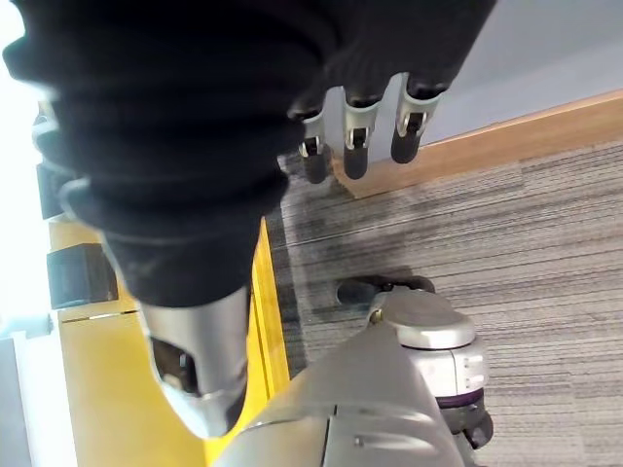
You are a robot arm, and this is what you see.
* **the point at (600, 122) vs the point at (233, 306) depth delta:** 329 mm
* **measured depth of the point at (118, 171):** 54 mm
* **camera depth of the point at (383, 194):** 660 mm
* **shallower of the point at (354, 444) and the point at (524, 262):** The point at (354, 444)
* **the point at (210, 299) z-depth:** 72 mm
* **spatial distance the point at (118, 171) to the point at (600, 122):** 586 mm
